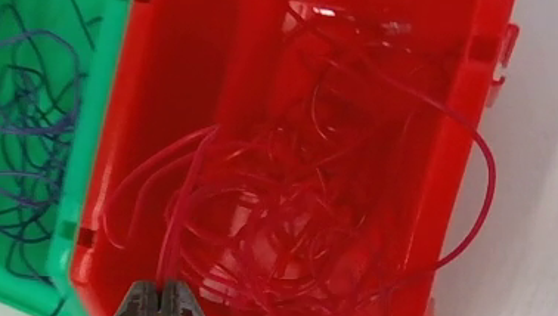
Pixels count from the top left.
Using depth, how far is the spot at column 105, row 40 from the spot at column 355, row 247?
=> roughly 13.3 cm
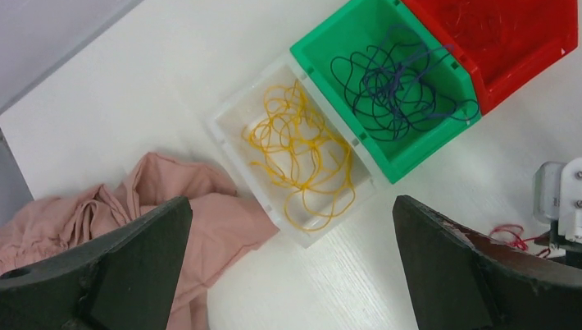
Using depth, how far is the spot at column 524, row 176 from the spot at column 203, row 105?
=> roughly 40.0 cm
